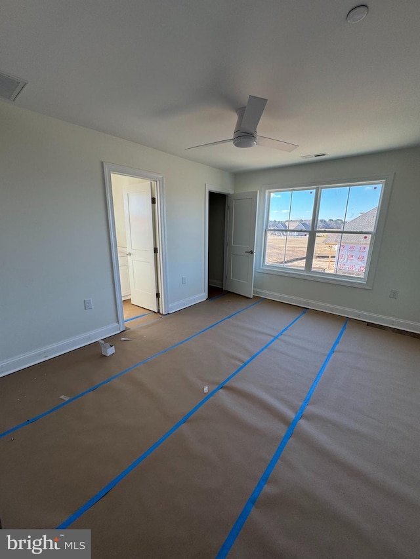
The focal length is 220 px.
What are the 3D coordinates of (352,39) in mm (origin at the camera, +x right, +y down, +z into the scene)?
(809, -1362, 1274)

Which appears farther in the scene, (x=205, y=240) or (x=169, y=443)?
(x=205, y=240)

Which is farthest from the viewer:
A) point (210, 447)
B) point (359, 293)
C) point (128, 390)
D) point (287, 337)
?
point (359, 293)

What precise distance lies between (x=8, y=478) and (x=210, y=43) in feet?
9.48

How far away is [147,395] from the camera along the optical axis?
207 cm

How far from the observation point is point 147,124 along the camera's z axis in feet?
7.89

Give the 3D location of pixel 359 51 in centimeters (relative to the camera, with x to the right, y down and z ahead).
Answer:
(90, -138, 136)

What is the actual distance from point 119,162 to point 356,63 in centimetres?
256

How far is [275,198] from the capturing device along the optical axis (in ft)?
14.9

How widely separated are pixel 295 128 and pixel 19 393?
383 centimetres

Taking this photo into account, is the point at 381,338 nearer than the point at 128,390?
No

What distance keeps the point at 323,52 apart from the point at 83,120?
2244 mm

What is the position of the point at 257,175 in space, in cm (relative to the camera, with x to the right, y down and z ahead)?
(97, -213, 458)

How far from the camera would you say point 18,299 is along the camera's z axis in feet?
7.52

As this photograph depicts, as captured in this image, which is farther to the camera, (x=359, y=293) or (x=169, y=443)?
(x=359, y=293)

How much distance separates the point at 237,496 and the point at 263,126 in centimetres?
318

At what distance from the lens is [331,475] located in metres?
1.44

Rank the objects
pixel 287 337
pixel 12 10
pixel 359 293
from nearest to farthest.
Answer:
pixel 12 10 < pixel 287 337 < pixel 359 293

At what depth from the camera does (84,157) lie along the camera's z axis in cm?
258

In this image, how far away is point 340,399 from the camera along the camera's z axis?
2.06m

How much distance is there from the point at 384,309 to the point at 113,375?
3957 millimetres

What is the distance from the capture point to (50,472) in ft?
4.66

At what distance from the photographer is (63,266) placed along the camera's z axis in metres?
2.58
